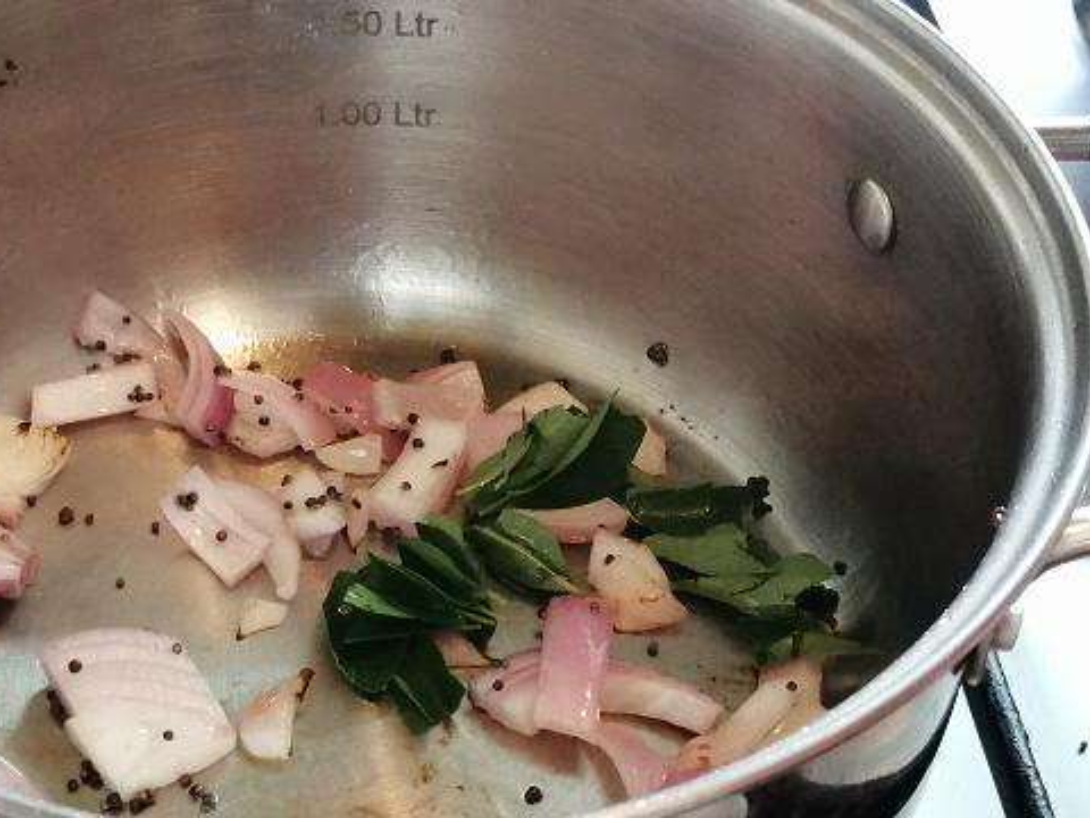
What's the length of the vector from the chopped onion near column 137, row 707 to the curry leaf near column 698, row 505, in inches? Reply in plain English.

Measured point to point, the chopped onion near column 137, row 707 and the curry leaf near column 698, row 505 are 3.9 inches apart.

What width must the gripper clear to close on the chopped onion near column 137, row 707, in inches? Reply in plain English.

From the image, the width of the chopped onion near column 137, row 707 is estimated at 1.2 inches.

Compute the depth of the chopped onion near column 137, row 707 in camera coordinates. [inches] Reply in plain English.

Looking through the camera, the chopped onion near column 137, row 707 is about 15.8 inches away.

